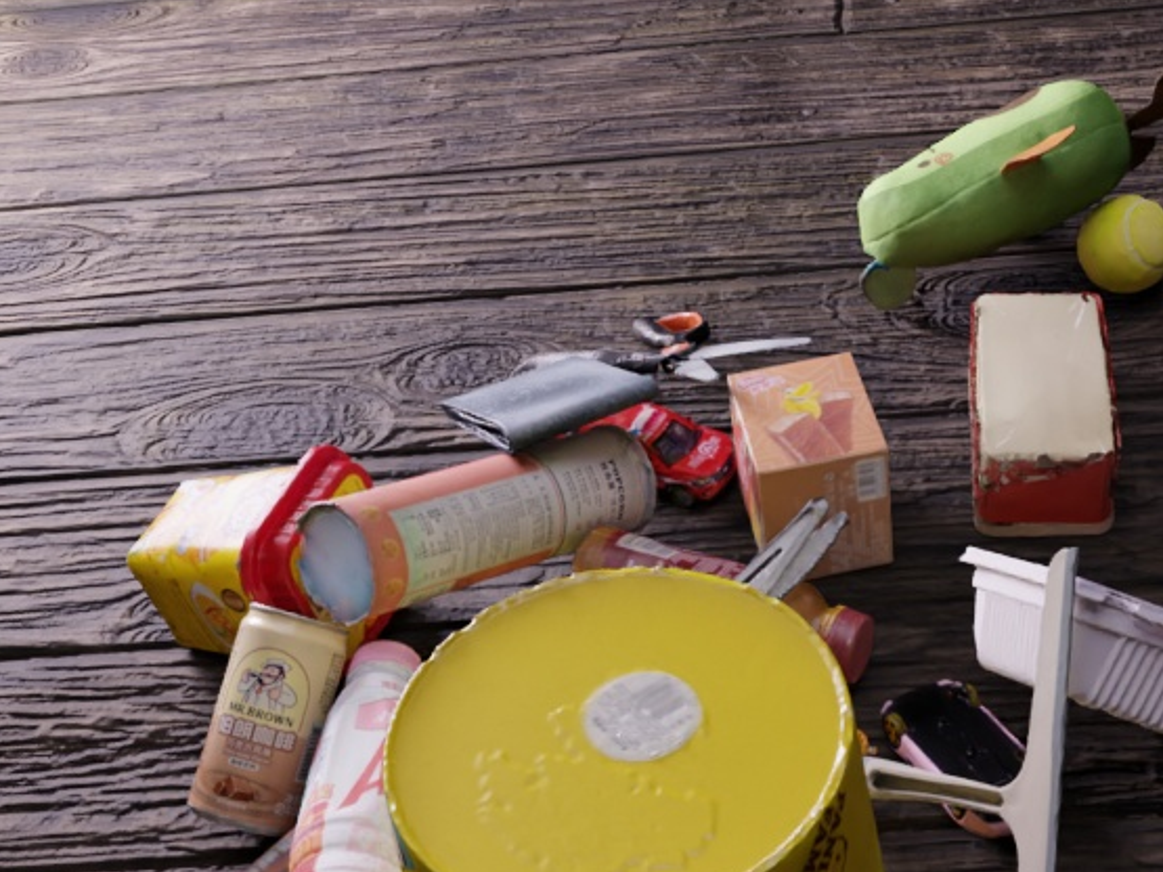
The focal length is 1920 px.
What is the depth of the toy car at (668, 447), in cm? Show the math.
Edges: (591, 422), (729, 488)
True size: about 9.7 cm
Size in pixels = sqrt((729 - 591)^2 + (488 - 422)^2) = 153 px
Distance = focal length * true size / size in pixels = 1920 * 9.7 / 153 = 121.7 cm
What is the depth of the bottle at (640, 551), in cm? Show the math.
Edges: (586, 535), (873, 652)
True size: about 17.5 cm
Size in pixels = sqrt((873 - 586)^2 + (652 - 535)^2) = 310 px
Distance = focal length * true size / size in pixels = 1920 * 17.5 / 310 = 108.4 cm
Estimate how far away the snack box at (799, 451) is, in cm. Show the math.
Edges: (796, 360), (837, 575)
True size: about 13.0 cm
Size in pixels = sqrt((837 - 796)^2 + (575 - 360)^2) = 219 px
Distance = focal length * true size / size in pixels = 1920 * 13.0 / 219 = 114.0 cm
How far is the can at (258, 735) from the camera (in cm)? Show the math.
Edges: (301, 616), (232, 828)
True size: about 11.9 cm
Size in pixels = sqrt((301 - 232)^2 + (828 - 616)^2) = 223 px
Distance = focal length * true size / size in pixels = 1920 * 11.9 / 223 = 102.5 cm
